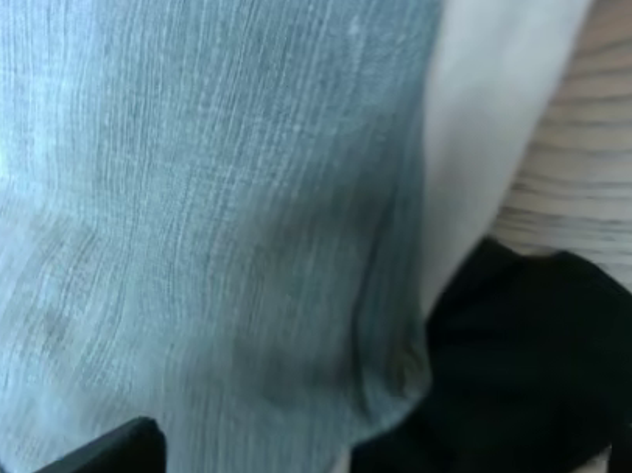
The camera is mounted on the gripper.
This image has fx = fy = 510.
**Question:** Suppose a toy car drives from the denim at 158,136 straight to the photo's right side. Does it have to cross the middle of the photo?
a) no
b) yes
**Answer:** b) yes

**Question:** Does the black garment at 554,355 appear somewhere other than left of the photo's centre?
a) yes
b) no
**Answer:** a) yes

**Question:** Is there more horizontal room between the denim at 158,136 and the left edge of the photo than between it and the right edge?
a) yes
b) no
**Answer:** b) no

